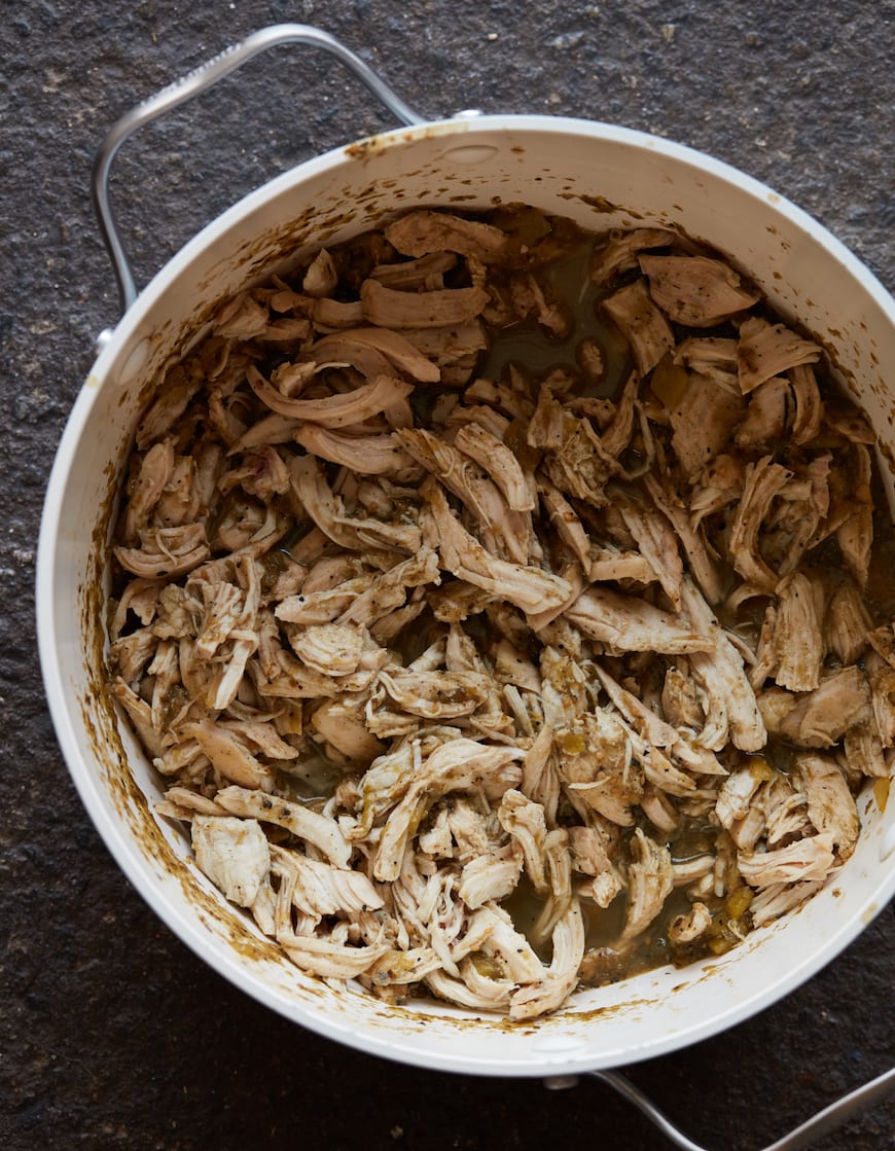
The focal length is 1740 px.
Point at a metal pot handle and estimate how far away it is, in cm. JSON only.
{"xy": [199, 86], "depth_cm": 46.1}
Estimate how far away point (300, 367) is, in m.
0.536
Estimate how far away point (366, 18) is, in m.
0.564
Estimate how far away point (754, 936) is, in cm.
53.6
